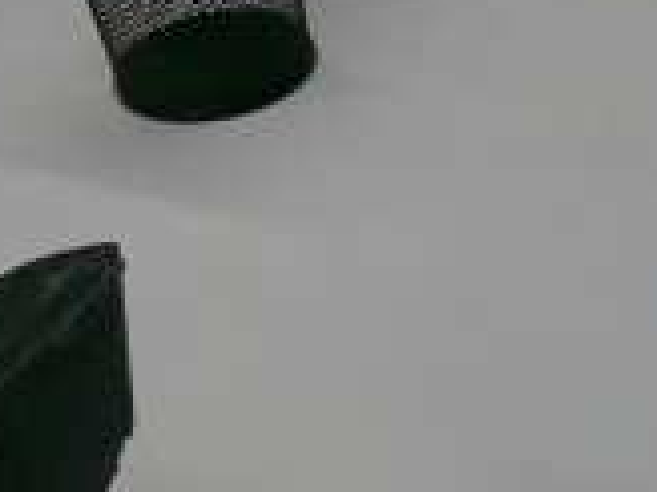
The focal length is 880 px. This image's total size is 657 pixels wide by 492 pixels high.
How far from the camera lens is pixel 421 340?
0.235 meters

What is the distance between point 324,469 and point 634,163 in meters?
0.149

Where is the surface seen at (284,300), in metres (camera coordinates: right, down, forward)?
(-0.012, 0.016, 0.254)

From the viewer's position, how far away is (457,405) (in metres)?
0.217

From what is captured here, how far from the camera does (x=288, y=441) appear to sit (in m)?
0.216

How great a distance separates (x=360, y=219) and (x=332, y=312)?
4.1cm

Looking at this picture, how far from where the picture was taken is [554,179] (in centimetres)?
28.1

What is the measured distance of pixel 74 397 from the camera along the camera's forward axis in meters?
0.080

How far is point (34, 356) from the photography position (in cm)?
7.4

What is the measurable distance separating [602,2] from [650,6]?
0.069 ft

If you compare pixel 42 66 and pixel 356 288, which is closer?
pixel 356 288

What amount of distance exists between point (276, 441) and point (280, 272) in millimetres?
62

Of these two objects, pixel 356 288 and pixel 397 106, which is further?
pixel 397 106

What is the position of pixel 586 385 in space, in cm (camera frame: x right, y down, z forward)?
(6.5, 3.5, 21.6)

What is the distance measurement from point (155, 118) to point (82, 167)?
35mm

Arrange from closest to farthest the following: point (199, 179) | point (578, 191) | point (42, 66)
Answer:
point (578, 191), point (199, 179), point (42, 66)

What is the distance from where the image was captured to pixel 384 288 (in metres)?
0.252

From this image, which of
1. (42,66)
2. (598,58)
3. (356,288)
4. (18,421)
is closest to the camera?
(18,421)

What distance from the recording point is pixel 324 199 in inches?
11.37

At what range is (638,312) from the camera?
23.1 centimetres

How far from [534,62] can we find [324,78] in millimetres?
83

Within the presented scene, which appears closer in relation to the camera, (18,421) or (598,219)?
(18,421)

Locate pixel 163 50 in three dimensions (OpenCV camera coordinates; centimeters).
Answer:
(-5.8, -7.0, 32.0)
